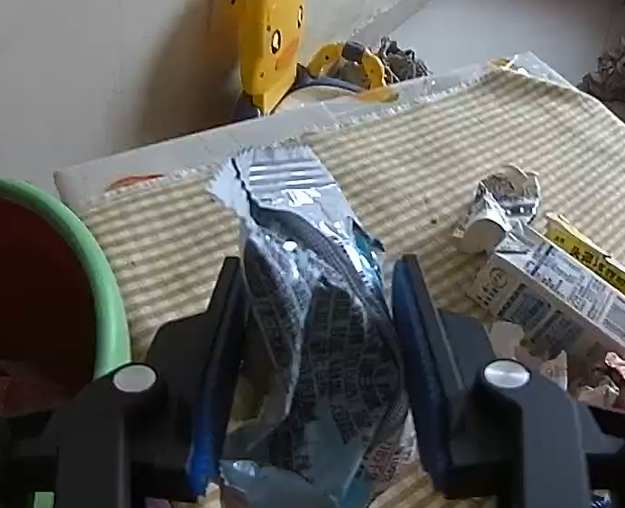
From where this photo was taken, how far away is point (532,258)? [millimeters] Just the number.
326
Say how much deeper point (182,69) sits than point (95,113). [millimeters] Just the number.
110
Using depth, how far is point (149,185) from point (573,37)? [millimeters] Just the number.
1793
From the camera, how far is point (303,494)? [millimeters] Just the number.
110
